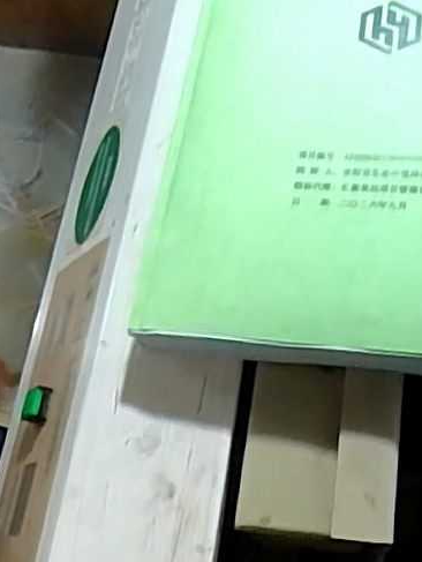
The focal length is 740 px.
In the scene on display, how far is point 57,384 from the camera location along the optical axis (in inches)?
16.63

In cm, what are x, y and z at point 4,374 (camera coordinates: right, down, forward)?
(-37.6, 17.3, 139.2)

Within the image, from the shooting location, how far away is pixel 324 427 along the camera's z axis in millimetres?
352

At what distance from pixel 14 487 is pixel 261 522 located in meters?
0.159

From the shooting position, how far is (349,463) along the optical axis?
0.340m

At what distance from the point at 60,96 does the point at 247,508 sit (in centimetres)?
143.5

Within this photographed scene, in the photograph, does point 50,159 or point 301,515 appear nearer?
point 301,515

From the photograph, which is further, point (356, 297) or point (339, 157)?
point (339, 157)

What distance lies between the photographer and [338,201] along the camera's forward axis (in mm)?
368

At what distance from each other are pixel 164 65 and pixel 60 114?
1198 mm

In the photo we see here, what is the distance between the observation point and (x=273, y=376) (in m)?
0.371

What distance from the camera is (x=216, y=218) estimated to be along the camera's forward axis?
38.6 centimetres

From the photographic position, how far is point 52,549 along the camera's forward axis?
0.348 meters

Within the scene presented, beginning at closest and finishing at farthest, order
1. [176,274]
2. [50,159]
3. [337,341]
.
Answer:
[337,341], [176,274], [50,159]

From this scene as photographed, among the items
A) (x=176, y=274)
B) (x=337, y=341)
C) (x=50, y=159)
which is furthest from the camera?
(x=50, y=159)

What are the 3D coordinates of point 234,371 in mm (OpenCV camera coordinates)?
(12, 45, 367)

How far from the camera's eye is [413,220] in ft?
1.168

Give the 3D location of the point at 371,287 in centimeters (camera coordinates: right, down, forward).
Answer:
(7.5, 0.3, 34.1)

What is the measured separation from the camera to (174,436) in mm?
361

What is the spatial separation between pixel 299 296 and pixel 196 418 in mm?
79

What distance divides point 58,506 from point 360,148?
230 millimetres

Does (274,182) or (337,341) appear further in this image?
(274,182)

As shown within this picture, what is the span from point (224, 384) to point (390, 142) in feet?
0.480
